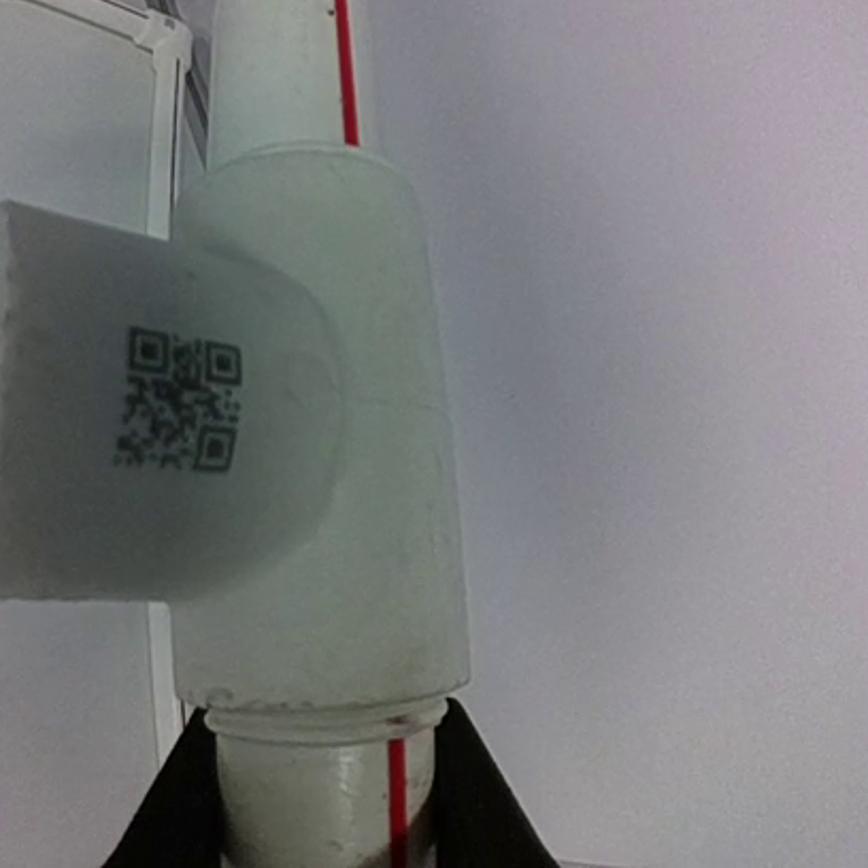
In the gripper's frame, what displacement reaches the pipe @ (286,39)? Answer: left 9 millimetres, up 85 millimetres, forward 40 millimetres
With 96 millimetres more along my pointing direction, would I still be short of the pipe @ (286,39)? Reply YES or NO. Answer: NO
